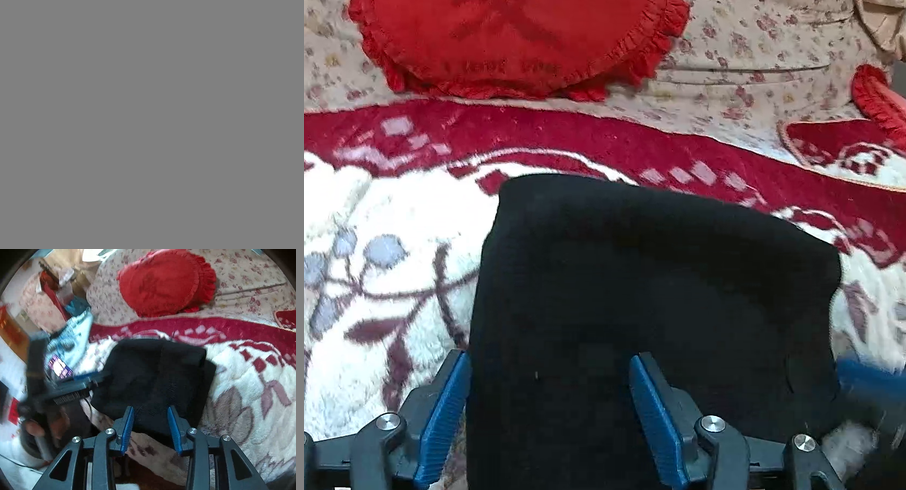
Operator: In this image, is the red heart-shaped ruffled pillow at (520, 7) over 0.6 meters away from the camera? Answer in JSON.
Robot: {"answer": false}
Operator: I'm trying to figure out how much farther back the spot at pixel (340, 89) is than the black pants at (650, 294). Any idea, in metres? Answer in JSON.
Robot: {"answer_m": 0.191}
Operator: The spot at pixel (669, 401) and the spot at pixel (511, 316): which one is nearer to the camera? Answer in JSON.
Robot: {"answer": "spot at pixel (669, 401)"}
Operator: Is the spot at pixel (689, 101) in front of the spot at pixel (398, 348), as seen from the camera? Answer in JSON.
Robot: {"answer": false}
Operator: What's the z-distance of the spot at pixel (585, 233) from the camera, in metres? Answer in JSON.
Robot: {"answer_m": 0.141}
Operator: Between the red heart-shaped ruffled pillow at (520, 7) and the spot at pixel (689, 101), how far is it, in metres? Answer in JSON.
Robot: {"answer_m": 0.303}
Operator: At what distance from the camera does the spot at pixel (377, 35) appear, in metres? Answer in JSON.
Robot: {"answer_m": 0.271}
